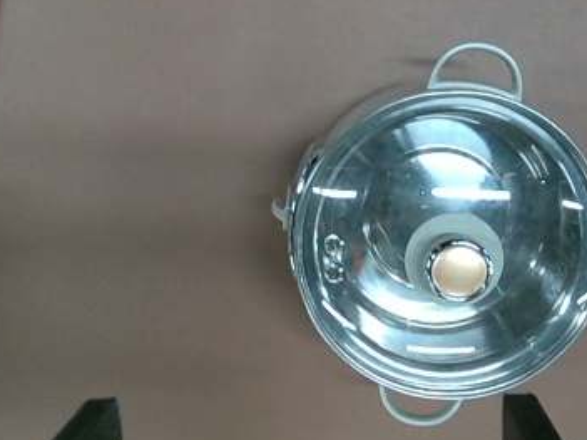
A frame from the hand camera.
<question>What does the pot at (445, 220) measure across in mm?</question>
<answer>241</answer>
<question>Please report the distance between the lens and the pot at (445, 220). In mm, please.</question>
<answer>457</answer>
